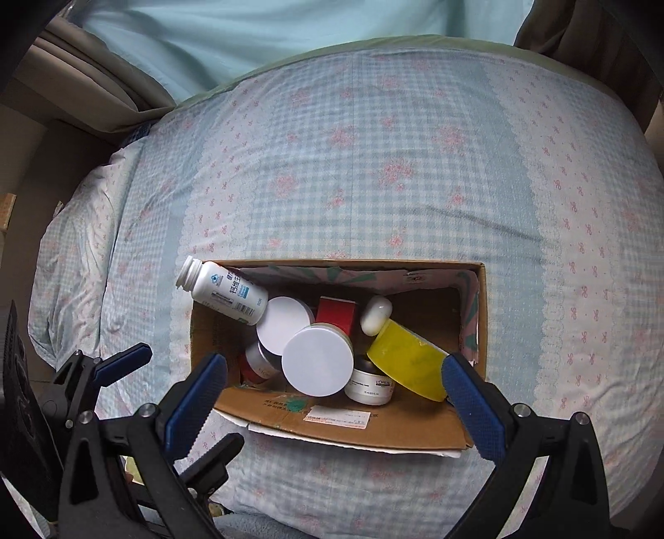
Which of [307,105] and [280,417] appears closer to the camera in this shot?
[280,417]

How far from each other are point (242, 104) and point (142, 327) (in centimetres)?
55.7

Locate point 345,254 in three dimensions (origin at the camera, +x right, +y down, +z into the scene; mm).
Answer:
(18, -38, 327)

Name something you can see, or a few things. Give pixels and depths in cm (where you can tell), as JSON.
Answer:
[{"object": "red box", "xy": [336, 313], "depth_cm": 28.1}, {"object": "white pill bottle", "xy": [224, 294], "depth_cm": 25.8}, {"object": "cardboard box", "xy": [399, 430], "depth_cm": 20.8}, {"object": "yellow tape roll", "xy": [408, 364], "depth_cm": 20.0}, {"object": "white earbud case", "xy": [375, 314], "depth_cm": 25.6}, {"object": "light blue wall", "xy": [269, 29]}]

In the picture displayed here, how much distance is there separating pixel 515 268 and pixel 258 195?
39.5 centimetres

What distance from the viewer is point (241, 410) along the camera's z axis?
246 mm

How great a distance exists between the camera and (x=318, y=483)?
28.2cm

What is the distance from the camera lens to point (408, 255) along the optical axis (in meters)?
0.30

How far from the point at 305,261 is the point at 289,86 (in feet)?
1.44

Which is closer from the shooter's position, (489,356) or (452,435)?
(452,435)

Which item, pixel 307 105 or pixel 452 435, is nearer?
pixel 452 435

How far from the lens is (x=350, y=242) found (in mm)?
327

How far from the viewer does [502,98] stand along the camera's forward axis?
0.893 feet

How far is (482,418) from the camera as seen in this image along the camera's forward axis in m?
0.07

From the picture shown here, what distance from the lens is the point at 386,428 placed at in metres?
0.21

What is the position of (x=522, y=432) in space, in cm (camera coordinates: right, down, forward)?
(6.2, 4.9, 5.4)

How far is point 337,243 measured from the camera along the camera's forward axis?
0.33 metres

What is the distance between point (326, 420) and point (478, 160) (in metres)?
0.38
